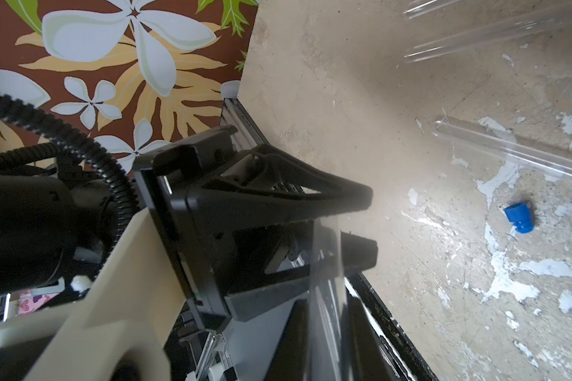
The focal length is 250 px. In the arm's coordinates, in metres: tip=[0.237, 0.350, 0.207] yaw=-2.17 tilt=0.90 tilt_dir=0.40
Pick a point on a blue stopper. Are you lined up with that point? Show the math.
Blue stopper: pixel (518, 212)
Where the gripper would land if lowered vertically: (328, 313)
Error right in the picture ≈ 0.026 m
Error up in the picture ≈ 0.018 m
Picture right, in the arm's axes = (cos(yaw), sin(yaw)) = (cos(-2.17), sin(-2.17)) = (-0.564, -0.826)
Picture up, in the arm's axes = (-sin(yaw), cos(yaw)) = (0.826, -0.564)
Move = error right · picture right + error up · picture up = 0.026 · (-0.564, -0.826) + 0.018 · (0.826, -0.564) = (0.000, -0.032) m
New position = tip + move = (0.237, 0.350) + (0.000, -0.032) = (0.237, 0.318) m
Length of the move = √(0.000² + (-0.032)²) = 0.032 m
Lined up (within 0.02 m)? 0.032 ≥ 0.02, so no
